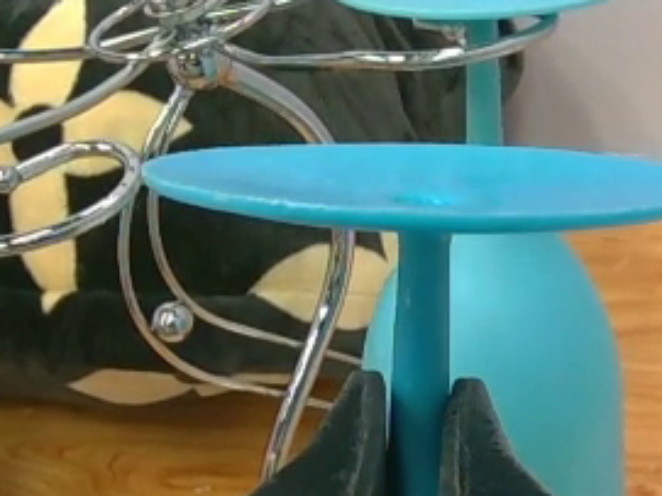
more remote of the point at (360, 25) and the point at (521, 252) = point at (360, 25)
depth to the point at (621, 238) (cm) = 68.4
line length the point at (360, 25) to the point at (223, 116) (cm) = 12.1
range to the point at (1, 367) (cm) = 60.2
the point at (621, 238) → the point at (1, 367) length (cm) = 42.7
